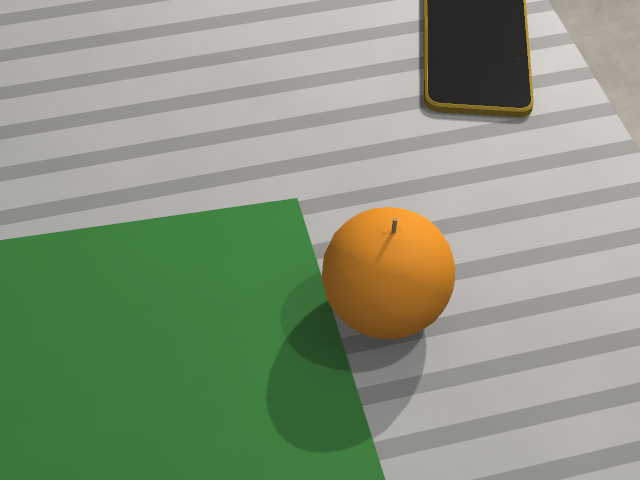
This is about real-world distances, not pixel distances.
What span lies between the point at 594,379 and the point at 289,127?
261 millimetres

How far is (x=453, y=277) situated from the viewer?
85.0cm

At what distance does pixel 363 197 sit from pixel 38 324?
216 millimetres

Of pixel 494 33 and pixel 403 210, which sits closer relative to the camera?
pixel 403 210

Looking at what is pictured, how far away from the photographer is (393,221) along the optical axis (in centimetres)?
82.7

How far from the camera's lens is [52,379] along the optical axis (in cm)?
84.3

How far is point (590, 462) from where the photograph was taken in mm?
826

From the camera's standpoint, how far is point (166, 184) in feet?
3.107

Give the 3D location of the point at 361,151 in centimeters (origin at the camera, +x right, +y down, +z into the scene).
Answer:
(2.6, -5.6, 97.4)

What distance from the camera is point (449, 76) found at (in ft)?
3.324

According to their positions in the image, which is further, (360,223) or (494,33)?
(494,33)

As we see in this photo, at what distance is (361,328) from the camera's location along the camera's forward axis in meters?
0.845

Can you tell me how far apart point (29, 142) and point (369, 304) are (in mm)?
268

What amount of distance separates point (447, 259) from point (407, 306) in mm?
37

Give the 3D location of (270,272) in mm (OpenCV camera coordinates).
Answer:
(-29, 19, 902)

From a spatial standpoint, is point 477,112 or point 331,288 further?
point 477,112

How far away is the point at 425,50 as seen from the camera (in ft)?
3.382

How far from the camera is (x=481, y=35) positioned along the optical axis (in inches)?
41.04

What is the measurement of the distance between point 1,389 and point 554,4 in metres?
1.400

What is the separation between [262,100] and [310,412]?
0.821 ft

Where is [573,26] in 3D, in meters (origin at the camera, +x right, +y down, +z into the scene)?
(0.340, -0.287, 2.055)
